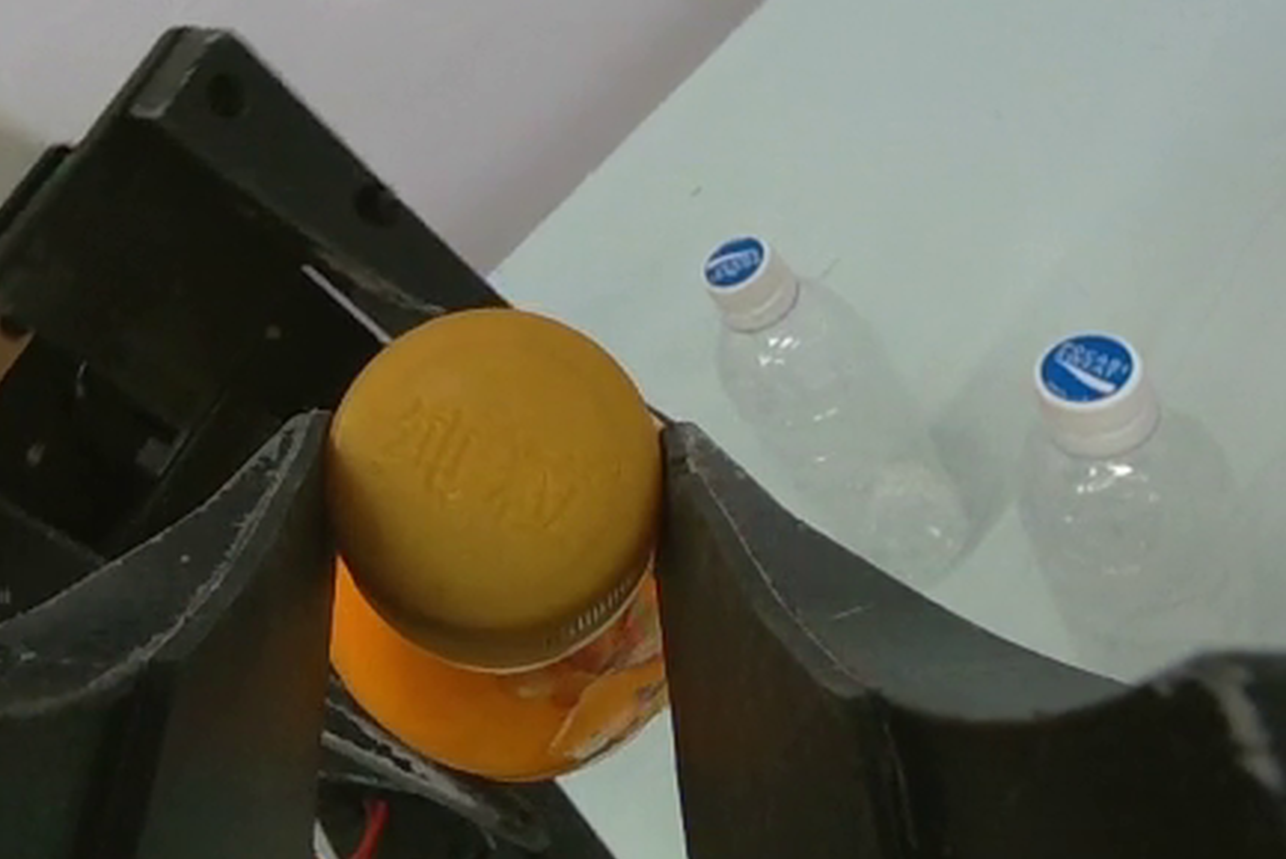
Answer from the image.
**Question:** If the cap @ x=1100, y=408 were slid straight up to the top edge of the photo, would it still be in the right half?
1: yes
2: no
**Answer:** 1: yes

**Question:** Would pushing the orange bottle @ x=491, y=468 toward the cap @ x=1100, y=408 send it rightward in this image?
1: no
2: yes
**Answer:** 2: yes

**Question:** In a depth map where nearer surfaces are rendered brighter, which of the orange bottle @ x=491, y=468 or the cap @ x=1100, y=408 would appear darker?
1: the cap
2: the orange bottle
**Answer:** 1: the cap

